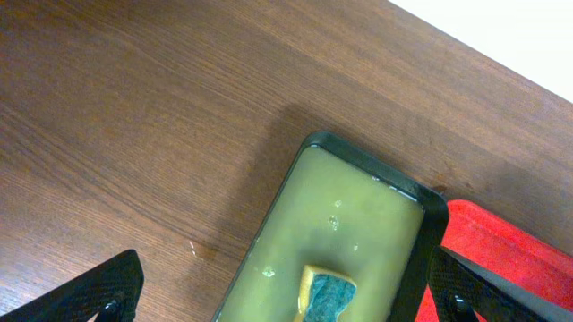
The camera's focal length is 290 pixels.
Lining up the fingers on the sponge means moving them 1.6 in to the right and 6.9 in down.
